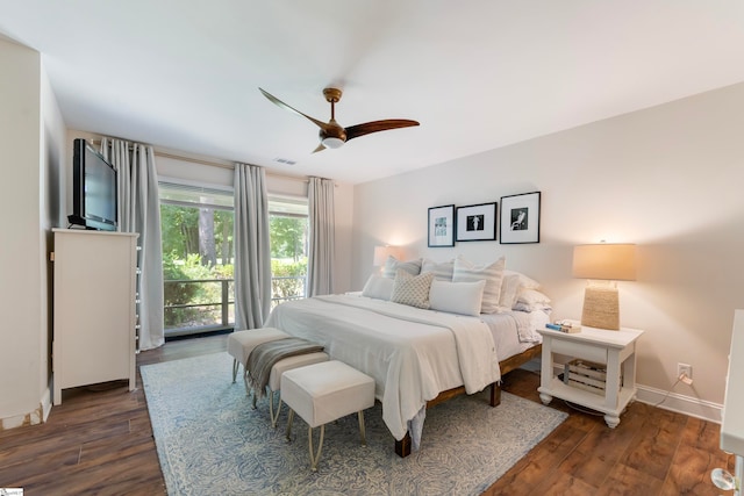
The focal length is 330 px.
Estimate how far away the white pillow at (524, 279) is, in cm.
345.9
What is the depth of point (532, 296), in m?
3.288
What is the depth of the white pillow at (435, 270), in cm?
366.4
